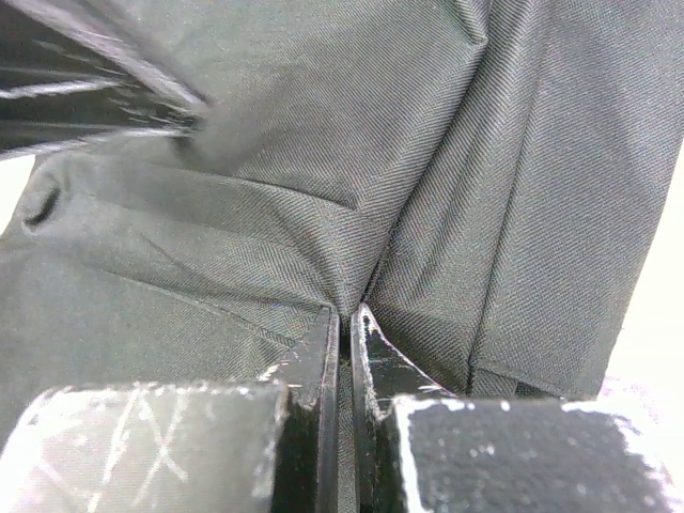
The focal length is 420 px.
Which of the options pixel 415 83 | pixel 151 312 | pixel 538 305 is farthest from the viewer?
pixel 151 312

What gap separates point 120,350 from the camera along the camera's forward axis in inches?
8.49

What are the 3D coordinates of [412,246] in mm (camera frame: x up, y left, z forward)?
(7, -25, 171)

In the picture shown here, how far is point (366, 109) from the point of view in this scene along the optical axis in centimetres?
19.1

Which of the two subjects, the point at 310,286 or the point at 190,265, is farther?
the point at 190,265

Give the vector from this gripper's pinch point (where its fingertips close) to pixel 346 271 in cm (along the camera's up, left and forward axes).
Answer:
(1.5, 0.0, 0.2)

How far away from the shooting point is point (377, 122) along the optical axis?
0.185 m

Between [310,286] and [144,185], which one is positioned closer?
[310,286]

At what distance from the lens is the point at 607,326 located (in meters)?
0.159

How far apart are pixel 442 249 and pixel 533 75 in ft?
0.263

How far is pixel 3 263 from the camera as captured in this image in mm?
256

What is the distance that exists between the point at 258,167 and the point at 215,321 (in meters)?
0.076

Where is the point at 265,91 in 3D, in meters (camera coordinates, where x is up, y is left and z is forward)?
(0.091, 0.045, 0.222)

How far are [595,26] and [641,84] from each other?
0.098ft

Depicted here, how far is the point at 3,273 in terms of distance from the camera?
0.836ft

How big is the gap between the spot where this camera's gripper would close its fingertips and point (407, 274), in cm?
3.4

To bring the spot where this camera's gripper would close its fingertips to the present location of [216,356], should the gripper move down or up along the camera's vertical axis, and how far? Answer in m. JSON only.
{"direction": "down", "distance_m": 0.025}

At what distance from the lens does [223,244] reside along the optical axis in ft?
0.629

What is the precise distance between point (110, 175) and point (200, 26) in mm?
100

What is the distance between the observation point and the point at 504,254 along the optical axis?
0.521 feet

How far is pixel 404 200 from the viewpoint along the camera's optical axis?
0.170 m

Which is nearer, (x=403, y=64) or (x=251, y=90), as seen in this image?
(x=403, y=64)

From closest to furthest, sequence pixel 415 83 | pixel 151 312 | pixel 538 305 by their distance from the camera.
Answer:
pixel 538 305
pixel 415 83
pixel 151 312

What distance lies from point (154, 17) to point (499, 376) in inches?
10.66

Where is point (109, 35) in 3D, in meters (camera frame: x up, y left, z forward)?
(0.065, 0.069, 0.120)

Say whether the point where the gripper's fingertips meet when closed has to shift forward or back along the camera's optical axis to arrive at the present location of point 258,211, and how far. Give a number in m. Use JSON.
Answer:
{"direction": "forward", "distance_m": 0.028}
